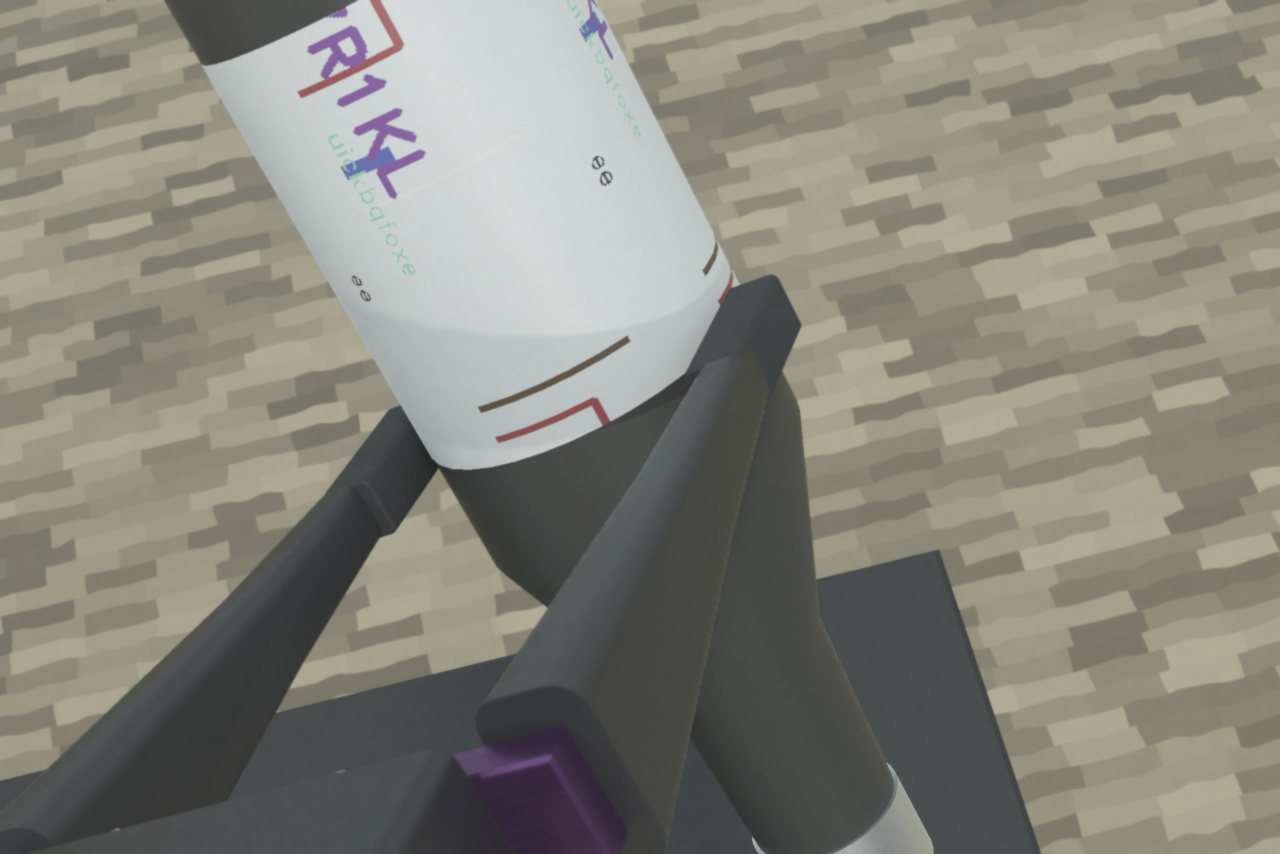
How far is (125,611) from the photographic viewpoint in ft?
5.06

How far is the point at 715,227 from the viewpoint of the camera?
1.66 metres

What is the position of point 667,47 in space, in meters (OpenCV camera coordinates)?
(0.024, -0.333, 1.765)

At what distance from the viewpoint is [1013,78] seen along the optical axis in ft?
5.61

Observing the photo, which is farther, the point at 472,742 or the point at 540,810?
the point at 472,742

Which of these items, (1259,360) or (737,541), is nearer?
(737,541)

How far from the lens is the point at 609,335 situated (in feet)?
1.02

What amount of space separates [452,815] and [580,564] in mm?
44

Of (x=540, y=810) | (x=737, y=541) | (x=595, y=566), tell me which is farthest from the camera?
(x=737, y=541)

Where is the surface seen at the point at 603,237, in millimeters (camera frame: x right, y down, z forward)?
(-6, -29, 309)

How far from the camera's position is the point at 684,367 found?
31.9cm

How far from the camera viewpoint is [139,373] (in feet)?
5.41

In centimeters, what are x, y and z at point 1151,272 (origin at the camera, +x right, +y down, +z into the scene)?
(40.7, -12.3, 160.0)

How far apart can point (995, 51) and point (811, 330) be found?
1.054 feet

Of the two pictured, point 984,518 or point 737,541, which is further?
point 984,518

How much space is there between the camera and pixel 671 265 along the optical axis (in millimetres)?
318

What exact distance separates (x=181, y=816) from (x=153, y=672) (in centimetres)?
5.8

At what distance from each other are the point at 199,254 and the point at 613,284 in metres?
1.45

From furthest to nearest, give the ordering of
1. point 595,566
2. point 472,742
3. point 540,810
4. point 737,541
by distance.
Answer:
point 472,742 > point 737,541 > point 595,566 > point 540,810

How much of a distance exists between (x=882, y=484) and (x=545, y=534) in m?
1.22

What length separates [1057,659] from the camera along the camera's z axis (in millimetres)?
1446

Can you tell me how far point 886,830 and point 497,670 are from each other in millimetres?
245

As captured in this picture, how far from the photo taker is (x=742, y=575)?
33.4 cm
